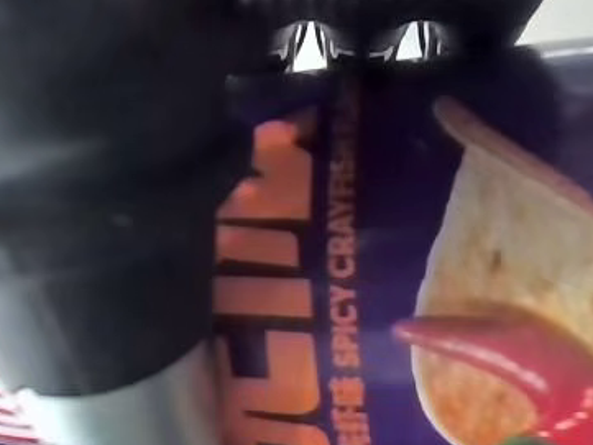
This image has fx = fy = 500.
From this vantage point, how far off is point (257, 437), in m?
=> Around 0.084 metres
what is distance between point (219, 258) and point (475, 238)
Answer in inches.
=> Around 1.5 inches
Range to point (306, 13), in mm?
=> Around 72 millimetres
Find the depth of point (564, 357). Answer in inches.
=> Around 2.9 inches
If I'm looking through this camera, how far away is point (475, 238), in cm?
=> Around 7.5 centimetres
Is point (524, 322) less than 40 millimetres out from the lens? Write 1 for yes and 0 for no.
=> 0
